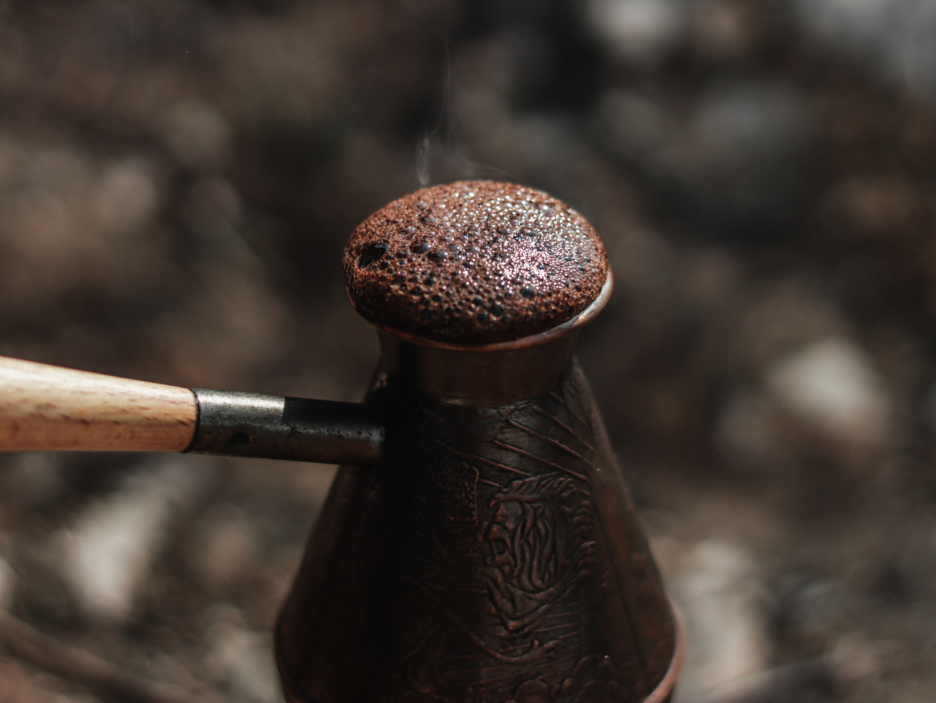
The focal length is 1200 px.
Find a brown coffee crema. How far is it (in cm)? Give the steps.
Position in the image: (475, 263)
Edges: (345, 265), (606, 261)
Span in pixels = √((606 − 345)² + (265 − 261)²) = 261 px
Actual span ≈ 6.5 cm
Depth = focal length × actual span ÷ span in pixels = 1200 × 6.5 ÷ 261 = 29.9 cm
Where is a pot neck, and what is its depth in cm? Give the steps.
Position in the image: (476, 369)
Edges: (381, 365), (562, 371)
Span in pixels = √((562 − 381)² + (371 − 365)²) = 181 px
Actual span ≈ 4.6 cm
Depth = focal length × actual span ÷ span in pixels = 1200 × 4.6 ÷ 181 = 30.5 cm
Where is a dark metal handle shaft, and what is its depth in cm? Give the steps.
Position in the image: (284, 428)
Edges: (199, 420), (384, 437)
Span in pixels = √((384 − 199)² + (437 − 420)²) = 186 px
Actual span ≈ 4.8 cm
Depth = focal length × actual span ÷ span in pixels = 1200 × 4.8 ÷ 186 = 31.0 cm
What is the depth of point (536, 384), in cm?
30.8
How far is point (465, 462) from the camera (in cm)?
30.9
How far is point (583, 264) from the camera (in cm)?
30.2
